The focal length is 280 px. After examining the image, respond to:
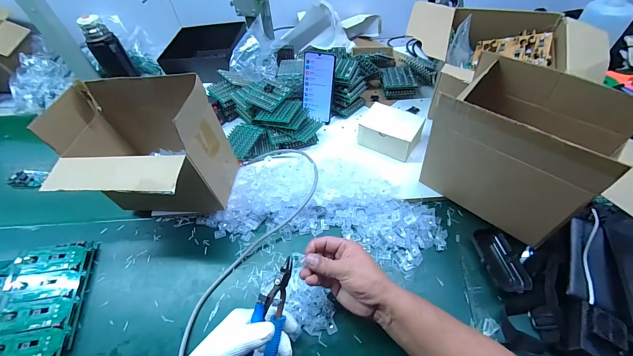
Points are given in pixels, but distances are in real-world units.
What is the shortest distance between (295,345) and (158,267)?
0.287m

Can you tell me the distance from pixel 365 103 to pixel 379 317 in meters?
0.535

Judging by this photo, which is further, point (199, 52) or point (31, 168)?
point (199, 52)

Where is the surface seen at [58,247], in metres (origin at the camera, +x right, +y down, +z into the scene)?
(-0.480, 0.129, 0.523)

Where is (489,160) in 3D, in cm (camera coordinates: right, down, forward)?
(26.9, -2.8, 43.9)

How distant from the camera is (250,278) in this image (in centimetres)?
49.7

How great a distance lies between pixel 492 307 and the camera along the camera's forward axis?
1.459 feet

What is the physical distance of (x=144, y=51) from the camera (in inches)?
35.73

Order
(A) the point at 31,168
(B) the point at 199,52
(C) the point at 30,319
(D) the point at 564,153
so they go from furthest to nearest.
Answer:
(B) the point at 199,52
(A) the point at 31,168
(C) the point at 30,319
(D) the point at 564,153

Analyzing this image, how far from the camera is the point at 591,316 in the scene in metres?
0.392

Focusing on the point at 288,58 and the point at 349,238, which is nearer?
the point at 349,238

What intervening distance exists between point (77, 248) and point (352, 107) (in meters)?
0.650

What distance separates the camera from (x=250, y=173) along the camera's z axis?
62.8 cm

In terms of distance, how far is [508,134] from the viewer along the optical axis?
14.89 inches

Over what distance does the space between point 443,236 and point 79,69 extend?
3.307 feet

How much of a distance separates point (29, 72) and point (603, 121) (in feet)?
4.261

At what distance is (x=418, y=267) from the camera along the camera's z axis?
1.622ft

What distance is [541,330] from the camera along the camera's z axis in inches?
16.65

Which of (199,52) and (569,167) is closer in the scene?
(569,167)

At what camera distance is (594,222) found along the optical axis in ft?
1.577

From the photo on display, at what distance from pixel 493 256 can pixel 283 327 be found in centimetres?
37.4

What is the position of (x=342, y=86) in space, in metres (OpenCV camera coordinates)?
(0.063, -0.219, 0.674)

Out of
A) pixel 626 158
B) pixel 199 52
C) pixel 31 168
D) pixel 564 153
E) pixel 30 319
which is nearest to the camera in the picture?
pixel 564 153
